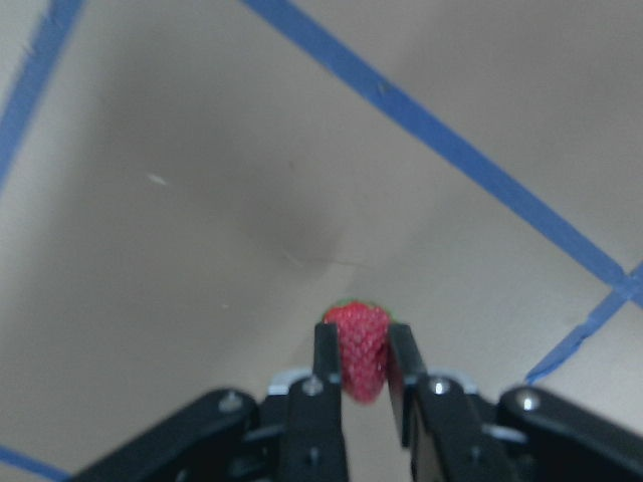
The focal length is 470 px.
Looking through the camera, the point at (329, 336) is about 14.4 cm away.
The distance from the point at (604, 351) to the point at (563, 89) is 12.4 cm.
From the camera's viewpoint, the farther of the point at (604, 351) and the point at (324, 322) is the point at (604, 351).
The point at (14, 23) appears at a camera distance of 15.5 cm.
